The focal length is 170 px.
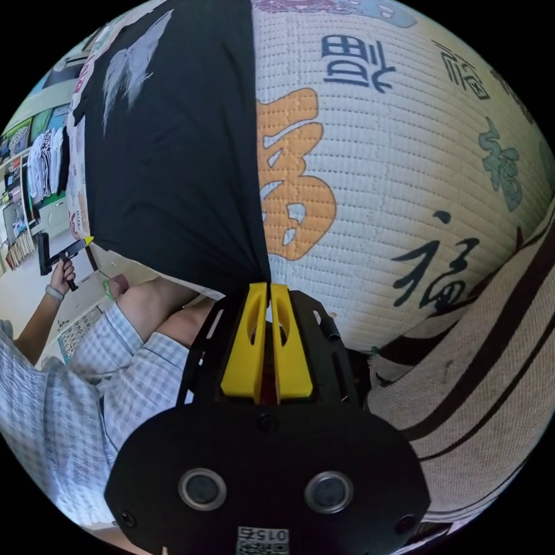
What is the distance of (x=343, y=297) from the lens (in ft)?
0.537

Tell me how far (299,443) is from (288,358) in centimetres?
3.5

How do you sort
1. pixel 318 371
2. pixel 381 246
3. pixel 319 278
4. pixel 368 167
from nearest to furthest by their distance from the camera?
pixel 318 371 < pixel 368 167 < pixel 381 246 < pixel 319 278

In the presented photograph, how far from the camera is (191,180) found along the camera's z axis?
0.502 ft

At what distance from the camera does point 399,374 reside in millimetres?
145

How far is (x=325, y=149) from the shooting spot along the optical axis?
10.8cm

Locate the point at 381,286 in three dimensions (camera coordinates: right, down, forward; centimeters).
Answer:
(9.5, 0.7, 14.4)

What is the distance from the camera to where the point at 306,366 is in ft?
0.213

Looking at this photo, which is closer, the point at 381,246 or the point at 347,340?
the point at 381,246

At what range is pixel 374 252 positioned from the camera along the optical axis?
0.133m

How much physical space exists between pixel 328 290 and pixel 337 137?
0.432 feet

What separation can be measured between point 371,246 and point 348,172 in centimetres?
6.1

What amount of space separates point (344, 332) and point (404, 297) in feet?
0.257

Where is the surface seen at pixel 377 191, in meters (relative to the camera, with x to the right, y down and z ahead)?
(0.075, -0.064, 0.110)

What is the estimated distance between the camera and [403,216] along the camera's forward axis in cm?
11.1

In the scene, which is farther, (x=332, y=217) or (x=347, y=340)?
(x=347, y=340)

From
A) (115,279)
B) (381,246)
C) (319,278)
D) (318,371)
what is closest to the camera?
(318,371)

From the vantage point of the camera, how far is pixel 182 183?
0.518 feet

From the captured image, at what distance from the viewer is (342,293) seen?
0.162 m

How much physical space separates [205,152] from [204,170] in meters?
0.019

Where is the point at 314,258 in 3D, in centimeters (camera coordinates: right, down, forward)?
(3.4, -1.7, 15.5)

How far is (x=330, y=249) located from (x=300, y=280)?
4.4 cm

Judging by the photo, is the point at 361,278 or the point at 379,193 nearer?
the point at 379,193
